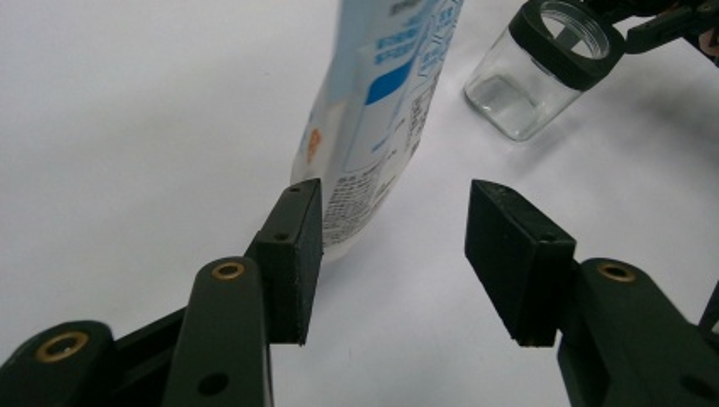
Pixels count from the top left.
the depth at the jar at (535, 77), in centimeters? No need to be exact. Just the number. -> 26
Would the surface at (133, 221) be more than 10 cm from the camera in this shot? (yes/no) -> yes
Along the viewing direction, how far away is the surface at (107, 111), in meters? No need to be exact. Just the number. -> 0.22
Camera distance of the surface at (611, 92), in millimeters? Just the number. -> 382
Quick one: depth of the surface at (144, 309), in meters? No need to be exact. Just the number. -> 0.18
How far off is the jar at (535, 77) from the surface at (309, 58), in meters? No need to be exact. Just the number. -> 0.17
